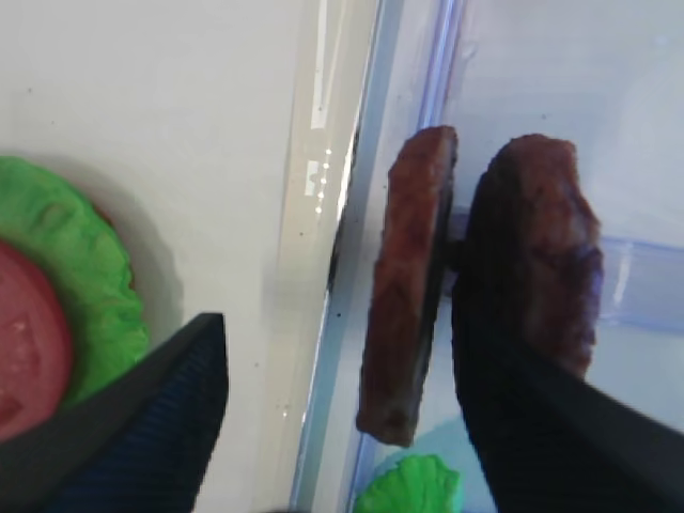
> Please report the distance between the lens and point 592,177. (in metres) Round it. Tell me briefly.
The depth of point 592,177 is 0.20 m.
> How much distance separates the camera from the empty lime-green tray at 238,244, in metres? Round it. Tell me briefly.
I can't answer that: there isn't an empty lime-green tray in the photo.
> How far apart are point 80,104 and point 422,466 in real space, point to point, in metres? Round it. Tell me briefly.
The distance separating point 80,104 and point 422,466 is roughly 0.19 m.
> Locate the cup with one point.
I don't see the cup anywhere in the frame.
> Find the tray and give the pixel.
647,284
